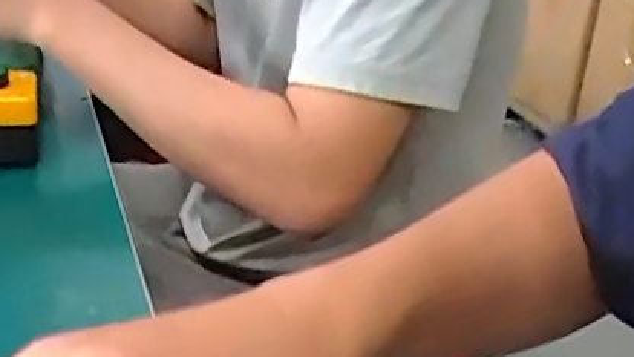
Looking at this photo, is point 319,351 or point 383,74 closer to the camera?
point 319,351

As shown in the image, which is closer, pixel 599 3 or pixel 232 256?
pixel 232 256

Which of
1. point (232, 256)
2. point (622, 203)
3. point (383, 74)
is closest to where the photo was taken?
point (622, 203)

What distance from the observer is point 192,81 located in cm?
64.0

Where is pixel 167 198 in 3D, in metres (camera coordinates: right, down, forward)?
(-0.172, 0.023, 1.032)

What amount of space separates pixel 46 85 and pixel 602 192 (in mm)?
499

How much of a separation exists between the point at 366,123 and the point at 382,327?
13.62 inches

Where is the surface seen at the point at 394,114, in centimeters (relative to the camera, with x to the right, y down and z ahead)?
(5.3, -4.4, 63.4)

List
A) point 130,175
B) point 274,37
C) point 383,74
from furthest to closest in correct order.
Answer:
point 130,175 → point 274,37 → point 383,74

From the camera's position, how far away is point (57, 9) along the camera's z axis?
66.7 centimetres

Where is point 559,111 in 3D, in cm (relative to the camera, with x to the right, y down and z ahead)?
(66.8, -18.5, 257.7)

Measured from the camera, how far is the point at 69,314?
22.82 inches

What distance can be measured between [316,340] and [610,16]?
248.0 cm

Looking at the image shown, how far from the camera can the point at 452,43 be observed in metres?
0.645

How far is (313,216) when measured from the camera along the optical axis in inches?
25.80

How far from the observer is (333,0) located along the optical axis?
0.627 m

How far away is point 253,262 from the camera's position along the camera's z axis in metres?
0.844

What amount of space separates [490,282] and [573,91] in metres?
2.366

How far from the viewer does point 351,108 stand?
625 millimetres

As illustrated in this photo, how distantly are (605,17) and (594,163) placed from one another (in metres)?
2.321

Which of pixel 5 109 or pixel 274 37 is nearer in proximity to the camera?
pixel 5 109

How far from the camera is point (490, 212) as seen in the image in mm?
395

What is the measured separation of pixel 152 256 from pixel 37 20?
1.106 feet
